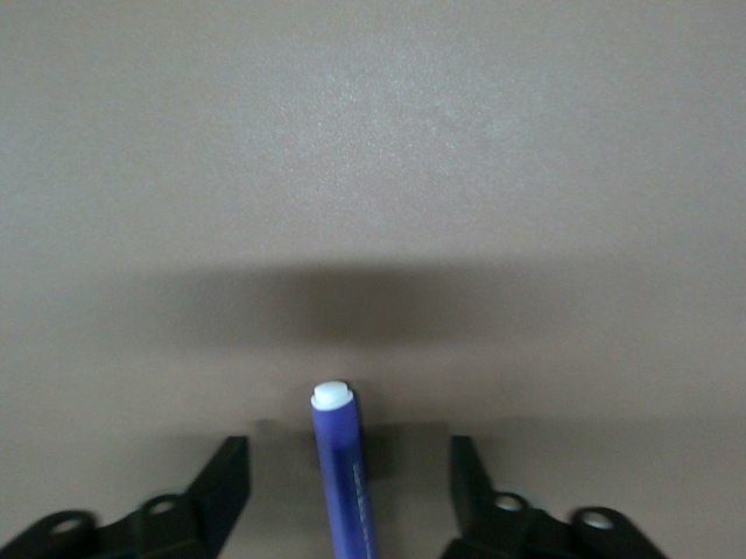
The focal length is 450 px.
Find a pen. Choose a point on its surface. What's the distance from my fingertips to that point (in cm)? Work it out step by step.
Where the fingertips would meet: pixel (348, 455), depth ≈ 16.4 cm
Pen: pixel (346, 466), depth ≈ 15.7 cm
Ahead = object depth - fingertip depth = 15.7 - 16.4 = -0.7 cm
Right of the fingertips ≈ 0.0 cm
Down from the fingertips ≈ 0.1 cm
Total distance = √(ahead² + right² + down²) = √((-0.7)² + 0.0² + 0.1²) = 0.7 cm
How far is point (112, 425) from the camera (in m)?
0.168
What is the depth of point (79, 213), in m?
0.155
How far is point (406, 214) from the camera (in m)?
0.154
